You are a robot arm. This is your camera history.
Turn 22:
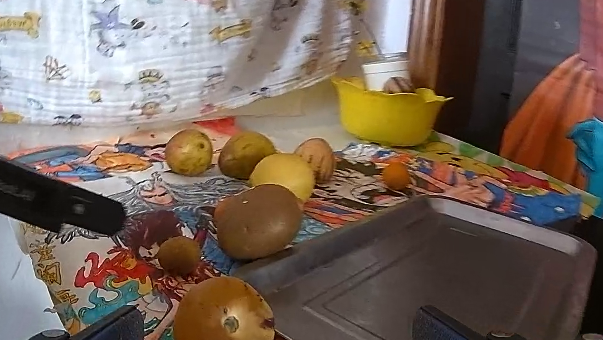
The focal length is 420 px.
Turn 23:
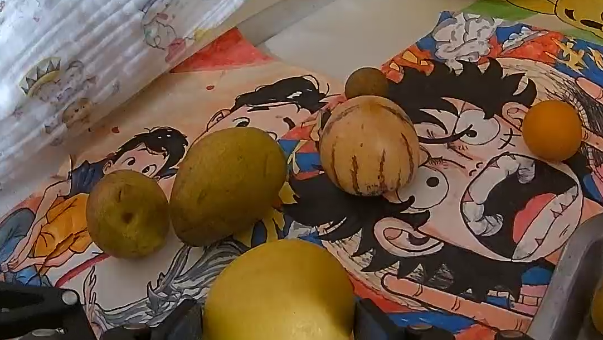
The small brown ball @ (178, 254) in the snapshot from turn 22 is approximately 0.031 meters in width.
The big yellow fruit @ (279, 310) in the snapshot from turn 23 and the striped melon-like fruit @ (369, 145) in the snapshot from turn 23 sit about 0.096 meters from each other.
